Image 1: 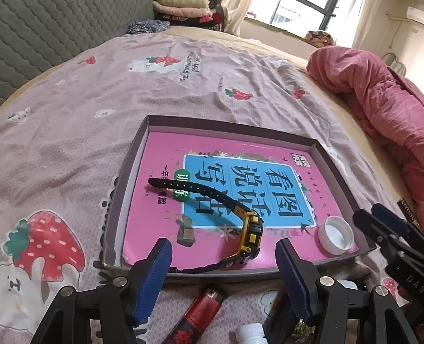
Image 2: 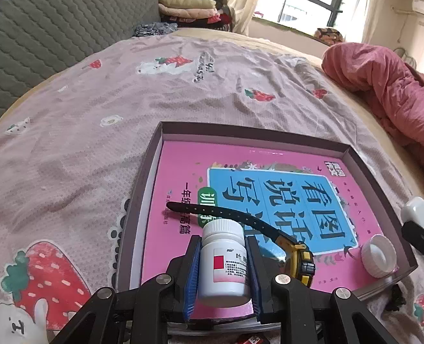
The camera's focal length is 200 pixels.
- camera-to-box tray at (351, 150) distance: 10.8 inches
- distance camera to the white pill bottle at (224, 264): 3.5 inches
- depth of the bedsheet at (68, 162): 7.9 inches
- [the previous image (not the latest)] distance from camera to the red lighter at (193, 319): 5.3 inches
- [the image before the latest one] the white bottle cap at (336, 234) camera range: 8.4 inches
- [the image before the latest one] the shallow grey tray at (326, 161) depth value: 12.0 inches
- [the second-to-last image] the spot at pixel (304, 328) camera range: 4.9 inches
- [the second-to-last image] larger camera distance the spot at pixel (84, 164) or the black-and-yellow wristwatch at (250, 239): the spot at pixel (84, 164)
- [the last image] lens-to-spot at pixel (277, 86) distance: 18.1 inches
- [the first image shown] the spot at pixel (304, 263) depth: 3.3 inches
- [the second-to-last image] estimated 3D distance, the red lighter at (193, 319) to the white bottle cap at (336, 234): 8.0 inches
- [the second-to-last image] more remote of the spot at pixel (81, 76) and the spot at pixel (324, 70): the spot at pixel (324, 70)
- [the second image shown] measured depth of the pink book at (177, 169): 9.0 inches
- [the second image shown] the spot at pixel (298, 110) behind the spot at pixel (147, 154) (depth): 8.0 inches
